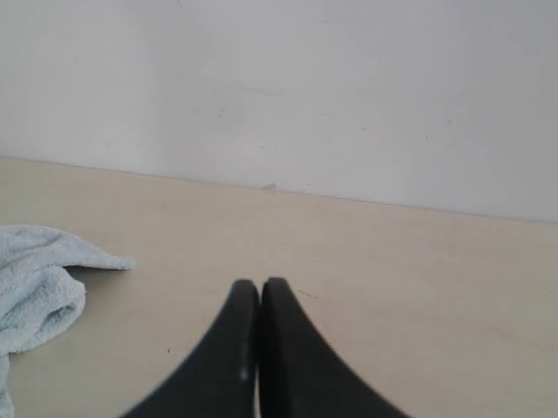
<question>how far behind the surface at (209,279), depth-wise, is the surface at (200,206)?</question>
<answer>Something like 16.5 centimeters.</answer>
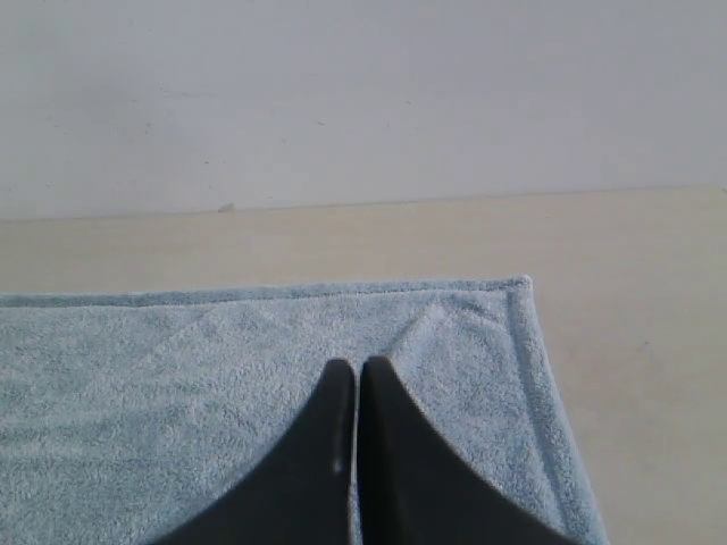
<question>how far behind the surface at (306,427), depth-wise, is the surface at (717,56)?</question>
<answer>Something like 49.2 centimeters.</answer>
